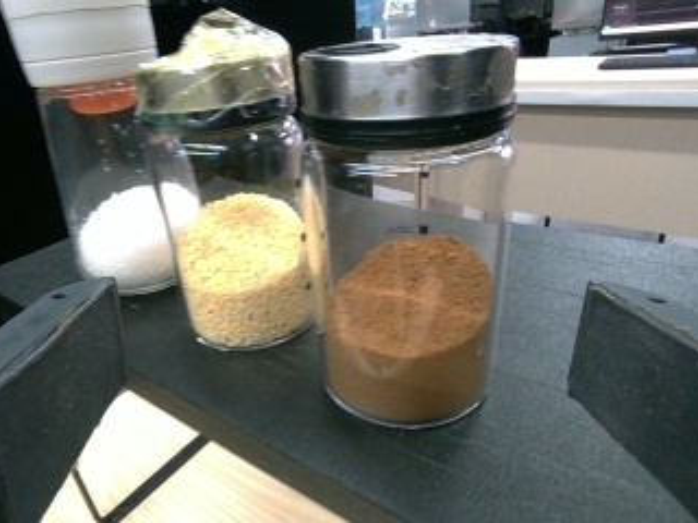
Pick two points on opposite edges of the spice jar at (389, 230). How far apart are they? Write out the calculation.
True size ≈ 5.4 cm
Endpoints: (306, 230), (504, 230)
Size in pixels = 504 − 306 = 198 px
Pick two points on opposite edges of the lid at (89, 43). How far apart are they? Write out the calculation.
True size ≈ 5.5 cm
Endpoints: (14, 43), (155, 43)
Size in pixels = 155 − 14 = 141 px
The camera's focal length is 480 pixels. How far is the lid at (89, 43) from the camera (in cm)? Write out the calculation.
Distance from the camera = focal length × true size ÷ size in pixels = 480 × 5.5 ÷ 141 = 18.7 cm
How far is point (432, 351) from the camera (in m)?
0.132
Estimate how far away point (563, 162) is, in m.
1.424
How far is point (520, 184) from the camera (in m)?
1.540
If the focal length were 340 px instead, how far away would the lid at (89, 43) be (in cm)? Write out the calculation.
Distance from the camera = focal length × true size ÷ size in pixels = 340 × 5.5 ÷ 141 = 13.3 cm
